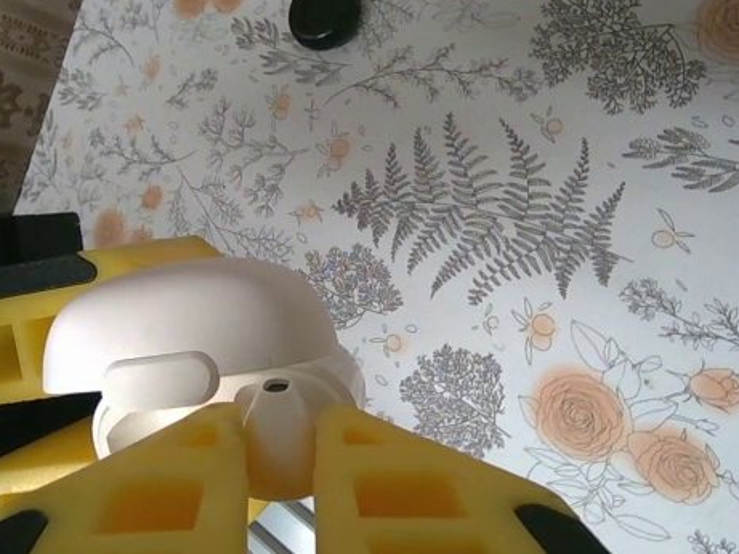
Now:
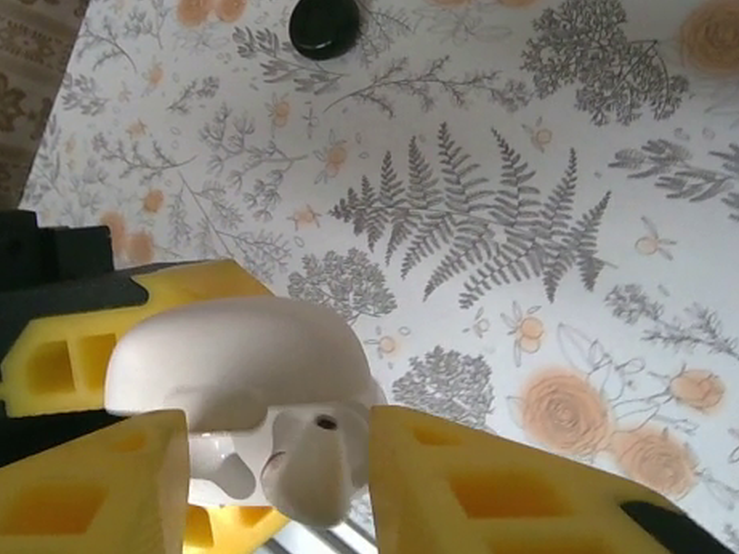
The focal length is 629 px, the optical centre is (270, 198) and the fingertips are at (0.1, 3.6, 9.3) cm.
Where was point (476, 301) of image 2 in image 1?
[486, 298]
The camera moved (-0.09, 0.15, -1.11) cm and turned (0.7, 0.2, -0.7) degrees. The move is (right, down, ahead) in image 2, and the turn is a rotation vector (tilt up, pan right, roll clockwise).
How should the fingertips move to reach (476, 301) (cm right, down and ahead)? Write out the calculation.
Match in image 1: (486, 298)
Lens distortion: small
Corrected for the turn = (486, 298) rotated by (-0.7, -0.2, 0.7) degrees = (483, 308)
Shift in x = 483 - 476 = 7 px, too small to triangulate
Depth by eye: about 33.6 cm
Right of the camera = (x - centre x) * depth / focal length = (476 - 270) * 33.6 / 629 = 11.0 cm
Down from the camera = (y - centre y) * depth / focal length = (301 - 198) * 33.6 / 629 = 5.5 cm
From the fingertips = (right, down, depth) - fingertips = (11.0, 5.5, 33.6) - (0.1, 3.6, 9.3) = (10.9, 1.9, 24.3) cm
Between the fingers? no
